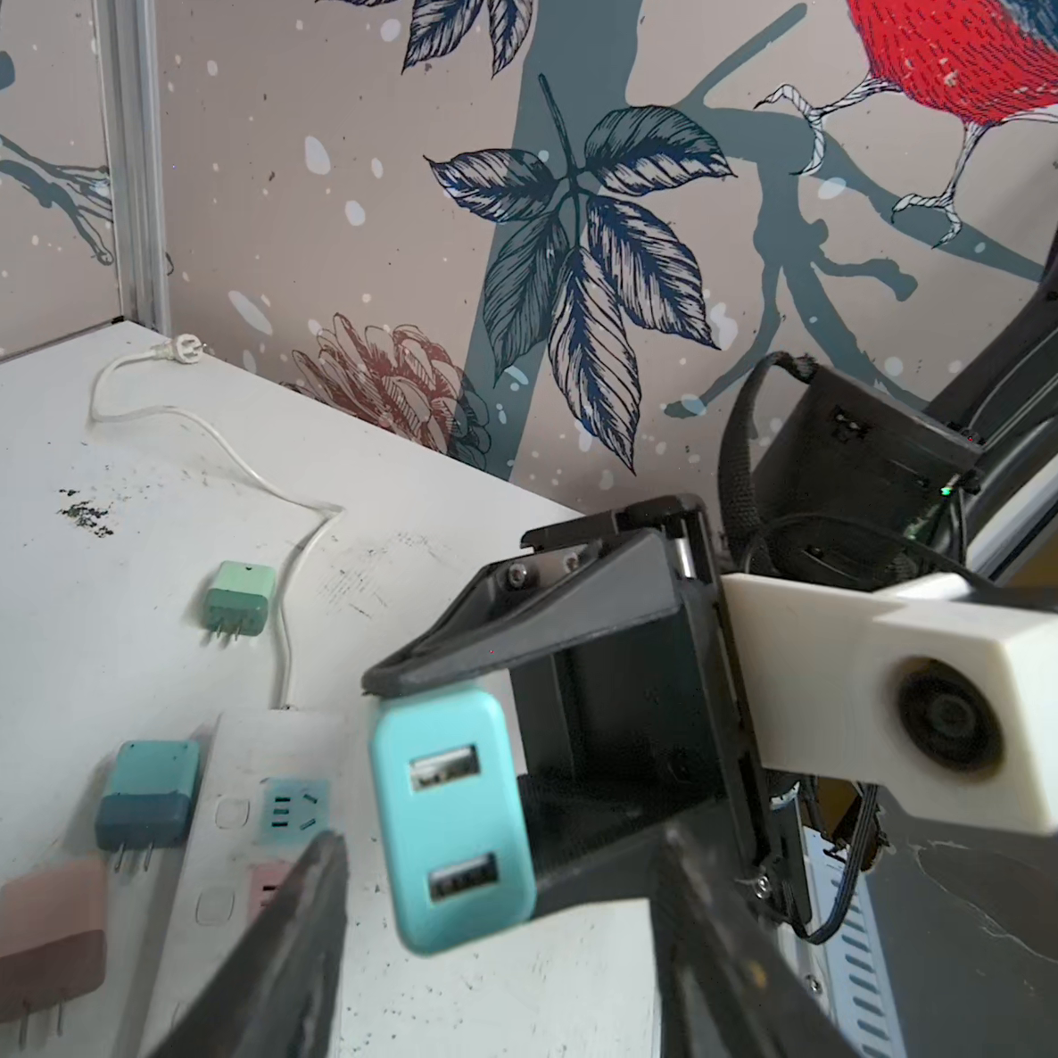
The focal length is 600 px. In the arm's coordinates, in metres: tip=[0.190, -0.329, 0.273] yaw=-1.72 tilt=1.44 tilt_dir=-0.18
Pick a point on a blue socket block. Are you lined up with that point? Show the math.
Blue socket block: pixel (457, 847)
Spot straight below the gripper: (468, 913)
Error right in the picture ≈ -0.004 m
Error up in the picture ≈ 0.006 m
Picture right, in the arm's axes = (cos(yaw), sin(yaw)) = (cos(-1.72), sin(-1.72)) = (-0.149, -0.989)
Picture up, in the arm's axes = (-sin(yaw), cos(yaw)) = (0.989, -0.149)
Move = error right × picture right + error up × picture up = -0.004 × (-0.149, -0.989) + 0.006 × (0.989, -0.149) = (0.007, 0.003) m
Target = tip + move = (0.190, -0.329) + (0.007, 0.003) = (0.197, -0.326) m
Length of the move = √(0.007² + 0.003²) = 0.008 m
Lined up (within 0.02 m)? 0.008 < 0.02, so yes
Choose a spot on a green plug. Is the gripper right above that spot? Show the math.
Green plug: pixel (236, 602)
Spot straight below the gripper: (468, 913)
Error right in the picture ≈ -0.128 m
Error up in the picture ≈ 0.268 m
Picture right, in the arm's axes = (cos(yaw), sin(yaw)) = (cos(-1.72), sin(-1.72)) = (-0.149, -0.989)
Picture up, in the arm's axes = (-sin(yaw), cos(yaw)) = (0.989, -0.149)
Move = error right × picture right + error up × picture up = -0.128 × (-0.149, -0.989) + 0.268 × (0.989, -0.149) = (0.284, 0.087) m
Target = tip + move = (0.190, -0.329) + (0.284, 0.087) = (0.474, -0.242) m
Length of the move = √(0.284² + 0.087²) = 0.297 m
Lined up (within 0.02 m)? 0.297 ≥ 0.02, so no
